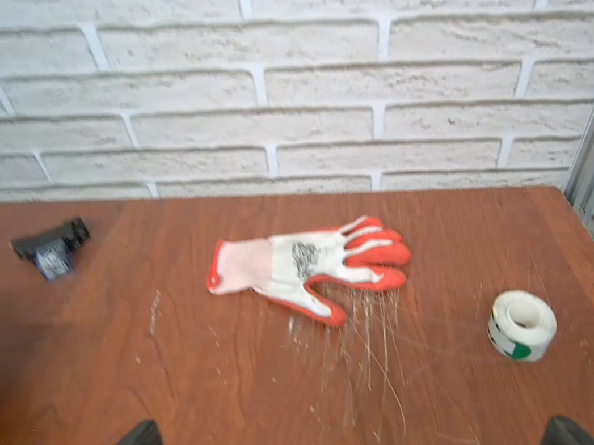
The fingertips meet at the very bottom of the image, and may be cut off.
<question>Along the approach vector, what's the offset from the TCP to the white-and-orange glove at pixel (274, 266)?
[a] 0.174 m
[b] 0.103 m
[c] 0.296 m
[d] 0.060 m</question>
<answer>[c]</answer>
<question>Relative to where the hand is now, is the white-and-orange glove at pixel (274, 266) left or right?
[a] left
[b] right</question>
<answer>[a]</answer>
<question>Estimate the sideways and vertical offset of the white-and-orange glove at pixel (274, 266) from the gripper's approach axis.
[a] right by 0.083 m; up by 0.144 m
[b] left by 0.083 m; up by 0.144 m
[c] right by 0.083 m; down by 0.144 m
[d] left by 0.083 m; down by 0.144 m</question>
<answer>[d]</answer>
